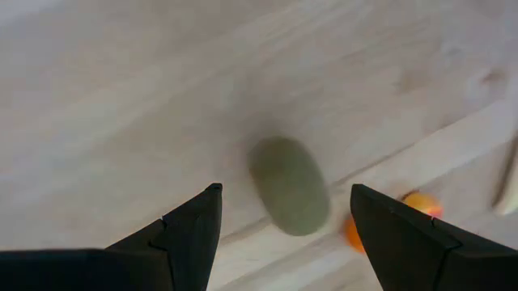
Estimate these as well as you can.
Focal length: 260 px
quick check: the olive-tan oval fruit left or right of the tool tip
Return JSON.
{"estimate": "right"}
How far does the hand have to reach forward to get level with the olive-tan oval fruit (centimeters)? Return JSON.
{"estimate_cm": 9.4}
